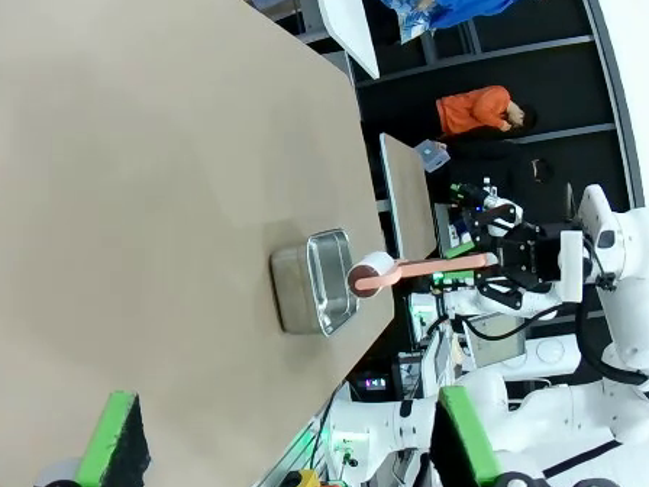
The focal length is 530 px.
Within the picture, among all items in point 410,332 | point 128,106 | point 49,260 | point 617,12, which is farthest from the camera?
point 617,12

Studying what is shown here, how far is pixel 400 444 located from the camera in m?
1.071

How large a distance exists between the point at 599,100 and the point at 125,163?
3.686 m

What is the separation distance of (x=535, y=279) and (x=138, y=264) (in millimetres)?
465

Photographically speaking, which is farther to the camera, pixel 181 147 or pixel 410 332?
pixel 410 332

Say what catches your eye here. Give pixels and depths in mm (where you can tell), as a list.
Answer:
- table (39, 190): 314 mm
- pan (313, 280)

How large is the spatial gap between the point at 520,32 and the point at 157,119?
12.023ft

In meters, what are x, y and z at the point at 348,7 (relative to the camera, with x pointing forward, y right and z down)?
(1.401, 0.077, -0.670)

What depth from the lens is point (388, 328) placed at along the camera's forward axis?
2184 millimetres

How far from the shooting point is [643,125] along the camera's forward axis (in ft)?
10.098

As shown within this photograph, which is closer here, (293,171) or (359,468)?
(293,171)

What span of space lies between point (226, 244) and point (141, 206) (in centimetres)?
14.1

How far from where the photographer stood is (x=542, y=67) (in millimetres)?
3410

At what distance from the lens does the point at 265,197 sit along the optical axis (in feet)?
2.166

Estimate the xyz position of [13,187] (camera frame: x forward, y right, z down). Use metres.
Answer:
(0.293, -0.196, -0.037)

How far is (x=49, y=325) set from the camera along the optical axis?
11.98 inches

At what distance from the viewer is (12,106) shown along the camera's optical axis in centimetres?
29.7

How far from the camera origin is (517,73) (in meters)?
3.474
